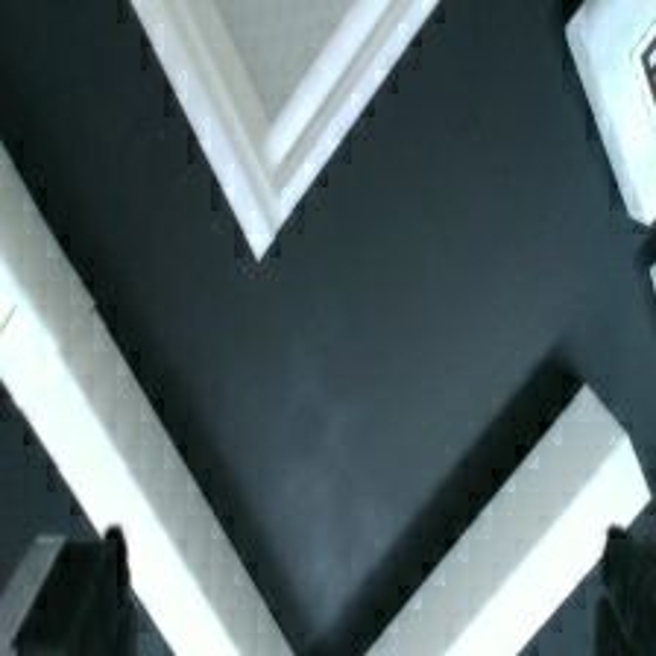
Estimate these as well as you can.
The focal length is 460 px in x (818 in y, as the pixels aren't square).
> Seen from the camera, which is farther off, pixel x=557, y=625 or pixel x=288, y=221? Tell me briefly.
Probably pixel x=557, y=625.
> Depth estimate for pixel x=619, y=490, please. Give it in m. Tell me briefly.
Around 0.181 metres.
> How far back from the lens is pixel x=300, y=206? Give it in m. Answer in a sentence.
Pixel x=300, y=206 sits about 0.188 metres away.
